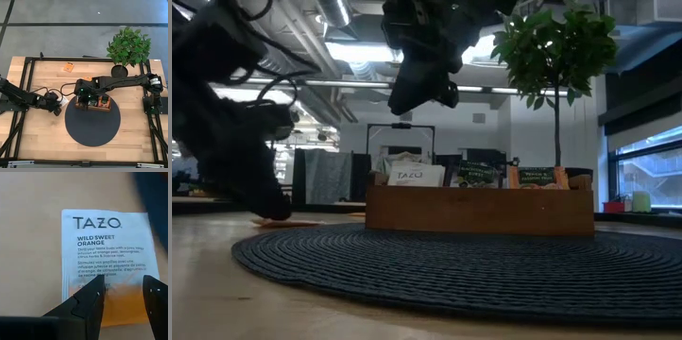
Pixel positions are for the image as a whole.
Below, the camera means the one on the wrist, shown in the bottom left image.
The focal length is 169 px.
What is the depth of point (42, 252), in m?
0.11
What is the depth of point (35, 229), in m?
0.12
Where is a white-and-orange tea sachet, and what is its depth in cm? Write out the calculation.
Pixel: (109, 247)
Edges: (110, 211), (111, 325)
Size in the image = √((111 - 110)² + (325 - 211)²) = 114 px
Real size ≈ 8.3 cm
Distance = focal length · real size / size in the image = 169 · 8.3 / 114 = 12.3 cm
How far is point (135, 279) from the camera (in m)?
0.12
